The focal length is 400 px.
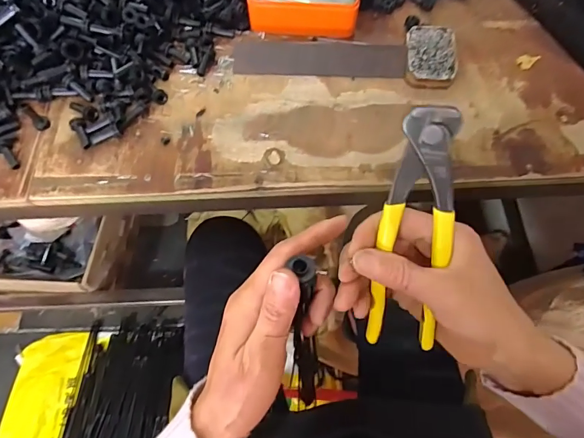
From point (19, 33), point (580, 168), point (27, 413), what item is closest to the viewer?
point (580, 168)

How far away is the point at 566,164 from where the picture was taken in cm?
44.0

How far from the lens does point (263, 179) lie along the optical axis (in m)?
0.45

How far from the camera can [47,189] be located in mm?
448

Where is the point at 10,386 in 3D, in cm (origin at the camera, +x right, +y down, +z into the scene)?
(-73.3, 43.6, 103.2)

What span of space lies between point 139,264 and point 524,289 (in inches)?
37.40

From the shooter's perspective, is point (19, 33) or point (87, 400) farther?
point (87, 400)

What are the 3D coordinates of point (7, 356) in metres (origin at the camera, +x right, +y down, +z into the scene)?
(-0.756, 0.365, 1.054)

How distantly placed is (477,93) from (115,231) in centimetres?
88.4

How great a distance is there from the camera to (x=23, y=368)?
1.04 m

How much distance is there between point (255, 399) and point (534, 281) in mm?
693

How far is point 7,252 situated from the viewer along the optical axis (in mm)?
977

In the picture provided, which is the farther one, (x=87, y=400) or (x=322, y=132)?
(x=87, y=400)

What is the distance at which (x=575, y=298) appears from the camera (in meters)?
0.64

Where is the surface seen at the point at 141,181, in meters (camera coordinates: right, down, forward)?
(-0.171, -0.043, 0.450)

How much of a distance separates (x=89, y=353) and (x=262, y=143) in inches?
35.24

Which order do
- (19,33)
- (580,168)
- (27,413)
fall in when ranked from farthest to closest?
1. (27,413)
2. (19,33)
3. (580,168)

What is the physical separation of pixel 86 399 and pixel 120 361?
11.9 cm

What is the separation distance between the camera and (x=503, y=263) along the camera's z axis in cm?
102.3

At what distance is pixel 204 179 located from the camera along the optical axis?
451 mm

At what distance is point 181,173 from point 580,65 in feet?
1.68

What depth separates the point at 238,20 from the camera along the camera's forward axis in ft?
1.75

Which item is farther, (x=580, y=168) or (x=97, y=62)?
(x=97, y=62)
